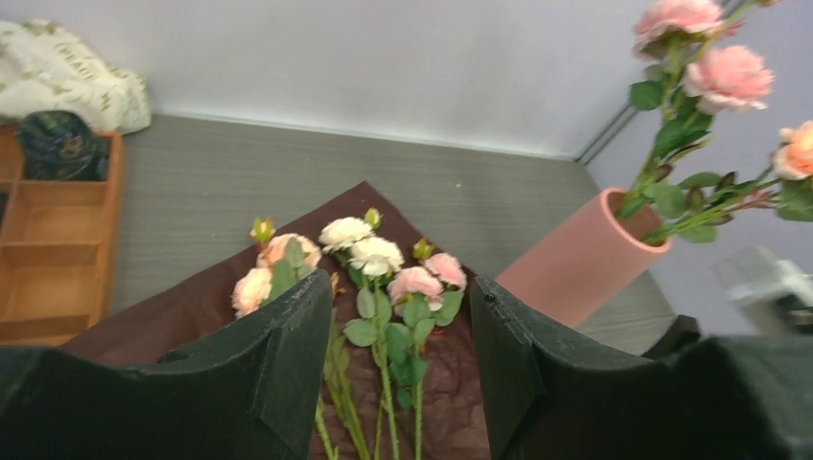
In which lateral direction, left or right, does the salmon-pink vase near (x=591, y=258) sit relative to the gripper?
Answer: right
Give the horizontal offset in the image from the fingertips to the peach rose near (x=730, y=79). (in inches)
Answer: 11.3 in right
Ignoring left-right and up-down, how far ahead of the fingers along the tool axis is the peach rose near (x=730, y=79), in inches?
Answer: about 9.9 in
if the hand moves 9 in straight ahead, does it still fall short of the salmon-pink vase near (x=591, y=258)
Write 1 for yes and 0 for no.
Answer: 0
